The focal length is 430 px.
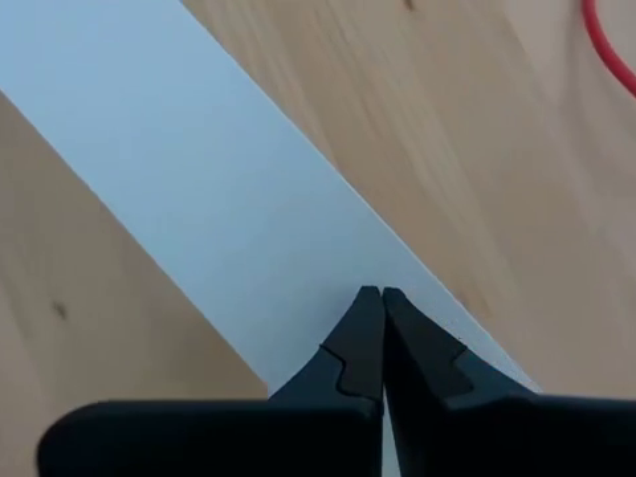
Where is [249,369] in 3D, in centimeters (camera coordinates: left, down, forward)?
(2.0, 3.9, 13.0)

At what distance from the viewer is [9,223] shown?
12.9cm

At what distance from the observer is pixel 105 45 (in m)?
0.13

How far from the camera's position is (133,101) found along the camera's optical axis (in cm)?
13.0

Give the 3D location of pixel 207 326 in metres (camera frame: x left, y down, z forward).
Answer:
(0.033, 0.026, 0.130)

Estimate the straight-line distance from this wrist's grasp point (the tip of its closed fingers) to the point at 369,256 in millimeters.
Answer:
26

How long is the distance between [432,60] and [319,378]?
0.353 ft

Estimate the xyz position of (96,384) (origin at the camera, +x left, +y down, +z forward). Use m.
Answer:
(0.065, 0.043, 0.129)

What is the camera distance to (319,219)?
0.13 metres

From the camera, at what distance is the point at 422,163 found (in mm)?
133

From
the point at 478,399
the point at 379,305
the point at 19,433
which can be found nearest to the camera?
the point at 478,399

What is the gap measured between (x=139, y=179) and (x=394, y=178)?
76mm

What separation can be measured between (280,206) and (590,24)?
114mm

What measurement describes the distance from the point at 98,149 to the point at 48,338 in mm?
57

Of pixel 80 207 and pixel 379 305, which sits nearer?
pixel 379 305

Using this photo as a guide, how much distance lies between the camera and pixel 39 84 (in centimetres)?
12.9

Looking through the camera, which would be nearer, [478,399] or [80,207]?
[478,399]

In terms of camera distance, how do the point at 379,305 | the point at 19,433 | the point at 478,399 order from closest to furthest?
the point at 478,399 < the point at 379,305 < the point at 19,433

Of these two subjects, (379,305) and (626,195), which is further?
(626,195)

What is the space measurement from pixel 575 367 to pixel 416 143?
0.283ft

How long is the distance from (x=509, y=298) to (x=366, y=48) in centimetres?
8.9

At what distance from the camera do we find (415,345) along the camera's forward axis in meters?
0.08

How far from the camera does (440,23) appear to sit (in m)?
0.13

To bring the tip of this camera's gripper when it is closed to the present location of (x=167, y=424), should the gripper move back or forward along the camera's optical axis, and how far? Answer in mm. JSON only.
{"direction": "back", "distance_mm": 72}

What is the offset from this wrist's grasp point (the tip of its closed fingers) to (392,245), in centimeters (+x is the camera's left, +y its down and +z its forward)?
(-0.8, -1.7, 2.3)

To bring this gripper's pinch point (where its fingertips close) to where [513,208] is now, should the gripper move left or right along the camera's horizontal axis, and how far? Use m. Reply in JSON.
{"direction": "right", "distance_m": 0.046}

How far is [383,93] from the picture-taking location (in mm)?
133
